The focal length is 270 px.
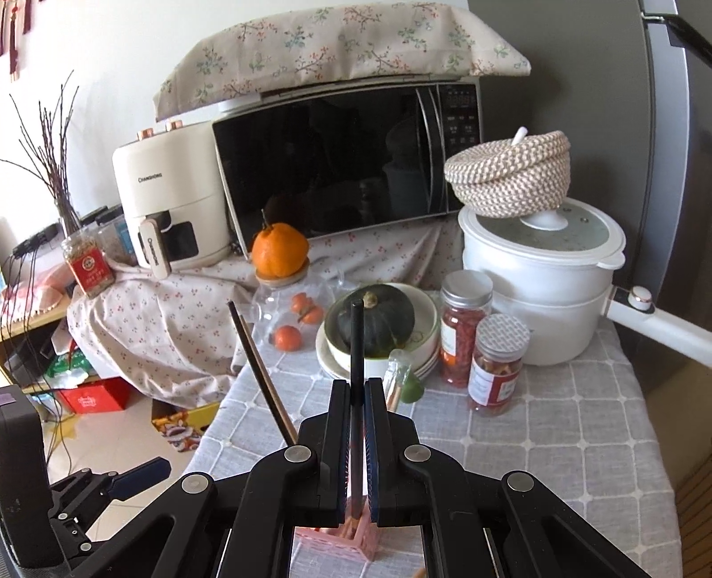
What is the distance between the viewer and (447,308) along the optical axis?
0.353 m

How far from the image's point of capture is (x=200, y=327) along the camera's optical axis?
0.602m

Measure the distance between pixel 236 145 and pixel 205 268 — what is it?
261 millimetres

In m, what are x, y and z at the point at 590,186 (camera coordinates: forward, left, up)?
(0.468, -0.438, 0.209)

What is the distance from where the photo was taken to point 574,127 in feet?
1.488

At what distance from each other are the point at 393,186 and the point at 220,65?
1.177ft

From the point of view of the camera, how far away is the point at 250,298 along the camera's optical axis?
609mm

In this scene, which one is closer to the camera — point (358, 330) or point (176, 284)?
point (358, 330)

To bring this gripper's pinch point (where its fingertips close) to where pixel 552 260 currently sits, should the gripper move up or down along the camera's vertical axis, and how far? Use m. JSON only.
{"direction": "up", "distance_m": 0.077}

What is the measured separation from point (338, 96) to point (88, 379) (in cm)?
88.8

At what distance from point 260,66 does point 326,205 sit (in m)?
0.266

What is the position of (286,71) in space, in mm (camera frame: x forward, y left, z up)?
(385, 104, 333)

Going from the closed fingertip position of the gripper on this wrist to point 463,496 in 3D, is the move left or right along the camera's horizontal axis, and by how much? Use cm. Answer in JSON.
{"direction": "right", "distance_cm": 2.2}

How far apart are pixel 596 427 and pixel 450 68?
1.852 feet

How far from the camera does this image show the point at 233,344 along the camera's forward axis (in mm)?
644

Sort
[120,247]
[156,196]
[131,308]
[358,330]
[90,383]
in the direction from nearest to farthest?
[358,330] < [156,196] < [131,308] < [120,247] < [90,383]

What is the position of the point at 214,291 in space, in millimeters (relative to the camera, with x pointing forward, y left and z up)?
(578, 273, 12)

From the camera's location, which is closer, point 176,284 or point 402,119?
point 402,119

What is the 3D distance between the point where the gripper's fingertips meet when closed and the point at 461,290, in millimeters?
239

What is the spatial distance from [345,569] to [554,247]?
16.17 inches

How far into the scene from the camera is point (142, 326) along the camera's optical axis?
566 millimetres

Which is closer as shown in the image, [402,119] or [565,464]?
[565,464]

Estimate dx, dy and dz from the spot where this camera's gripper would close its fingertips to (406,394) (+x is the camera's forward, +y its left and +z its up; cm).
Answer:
(21.1, -5.2, -6.9)

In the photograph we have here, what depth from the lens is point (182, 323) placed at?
0.583 meters

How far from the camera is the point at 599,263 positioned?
0.281 metres

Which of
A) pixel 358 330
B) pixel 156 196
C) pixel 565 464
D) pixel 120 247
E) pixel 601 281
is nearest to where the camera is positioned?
pixel 358 330

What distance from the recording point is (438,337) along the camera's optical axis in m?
0.400
